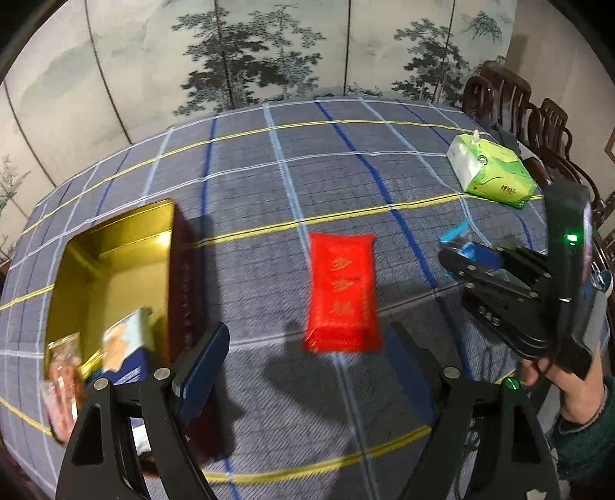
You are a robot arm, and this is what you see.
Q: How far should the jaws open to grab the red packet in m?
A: 0.051 m
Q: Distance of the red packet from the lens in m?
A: 0.181 m
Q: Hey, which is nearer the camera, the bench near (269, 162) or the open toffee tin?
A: the open toffee tin
